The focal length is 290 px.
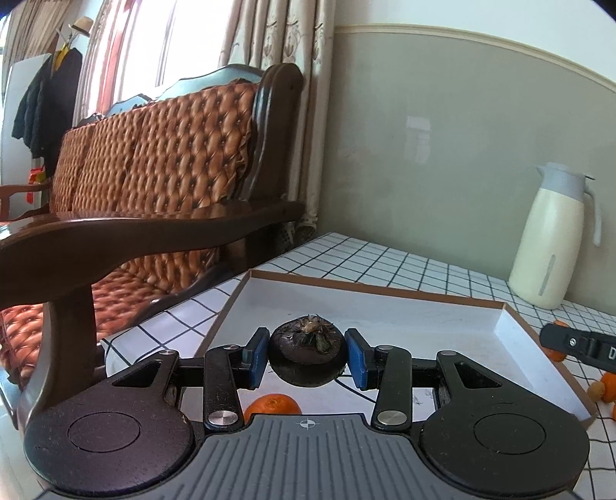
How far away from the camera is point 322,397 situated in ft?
0.708

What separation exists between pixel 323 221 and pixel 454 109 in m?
0.432

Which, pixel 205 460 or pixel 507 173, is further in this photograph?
pixel 507 173

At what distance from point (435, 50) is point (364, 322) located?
63.6cm

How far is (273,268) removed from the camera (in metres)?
0.448

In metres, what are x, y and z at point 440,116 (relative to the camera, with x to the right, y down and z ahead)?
(0.295, -0.335, 0.535)

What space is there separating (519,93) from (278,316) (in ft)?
2.229

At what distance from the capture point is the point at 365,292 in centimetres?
32.0

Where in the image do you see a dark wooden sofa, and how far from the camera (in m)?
[161, 153], 0.666 m

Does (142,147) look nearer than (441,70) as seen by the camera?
No

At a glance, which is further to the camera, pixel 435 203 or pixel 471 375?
pixel 435 203

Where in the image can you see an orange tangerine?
(272,404)

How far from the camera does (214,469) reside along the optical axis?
0.141 ft

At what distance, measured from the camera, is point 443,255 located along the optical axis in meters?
0.612

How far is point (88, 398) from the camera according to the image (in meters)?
0.055

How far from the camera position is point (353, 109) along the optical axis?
0.621 meters

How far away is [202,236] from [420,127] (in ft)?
1.688

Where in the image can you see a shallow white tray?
(512, 327)

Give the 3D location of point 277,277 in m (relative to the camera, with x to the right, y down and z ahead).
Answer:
(-0.035, 0.013, 0.321)

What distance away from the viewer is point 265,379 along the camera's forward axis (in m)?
0.227
